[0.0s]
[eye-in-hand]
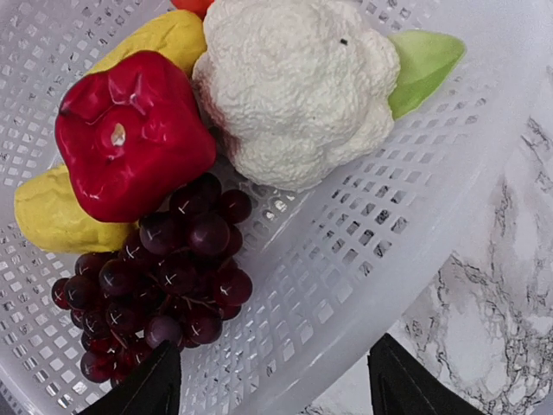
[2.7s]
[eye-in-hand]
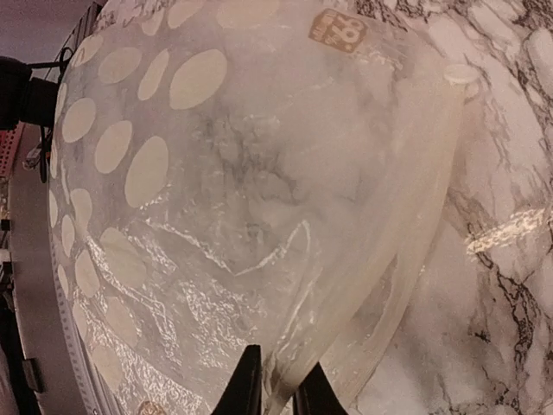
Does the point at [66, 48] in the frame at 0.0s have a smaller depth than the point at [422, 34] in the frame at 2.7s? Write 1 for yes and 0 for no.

0

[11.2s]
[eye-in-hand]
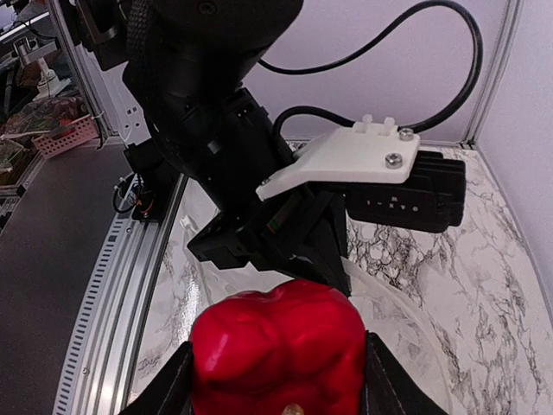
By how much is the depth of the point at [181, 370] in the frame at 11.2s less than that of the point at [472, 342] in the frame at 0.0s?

10.8cm

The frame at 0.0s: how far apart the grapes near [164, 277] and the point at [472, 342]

22.7cm

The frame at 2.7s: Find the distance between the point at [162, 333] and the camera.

16.6cm

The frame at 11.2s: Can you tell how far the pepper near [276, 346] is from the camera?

7.4cm

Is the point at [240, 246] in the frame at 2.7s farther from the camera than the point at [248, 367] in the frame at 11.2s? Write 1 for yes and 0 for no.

1

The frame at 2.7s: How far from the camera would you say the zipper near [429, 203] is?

11.1cm

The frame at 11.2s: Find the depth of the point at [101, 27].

12.9cm

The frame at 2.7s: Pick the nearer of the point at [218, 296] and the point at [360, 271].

the point at [360, 271]

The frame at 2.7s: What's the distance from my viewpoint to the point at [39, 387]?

39.9cm

